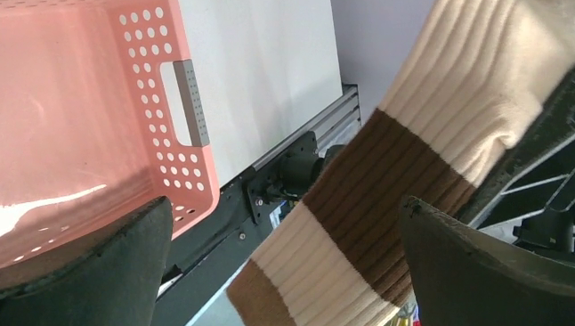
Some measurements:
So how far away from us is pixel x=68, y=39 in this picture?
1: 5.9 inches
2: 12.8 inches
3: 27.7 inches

2

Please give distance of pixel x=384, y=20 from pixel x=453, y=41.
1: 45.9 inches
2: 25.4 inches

2

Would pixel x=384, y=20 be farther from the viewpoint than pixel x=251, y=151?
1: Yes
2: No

1

